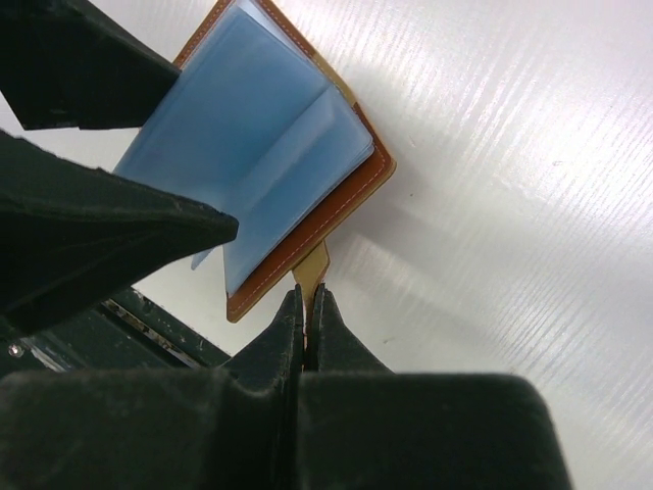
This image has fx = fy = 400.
What's the z-distance of the point at x=51, y=148 from the camera?
A) 0.774 m B) 1.311 m C) 0.270 m D) 0.457 m
=> C)
I need to know if the point at x=621, y=218 is closer than 0.1 m to the camera.
A) Yes B) No
=> B)
Give me the range from the camera to the point at x=429, y=301.
A) 0.871 m B) 0.101 m C) 0.207 m D) 0.425 m
=> C)
Depth reading at the point at x=372, y=249?
A) 0.211 m B) 0.127 m C) 0.584 m D) 0.351 m
=> A)
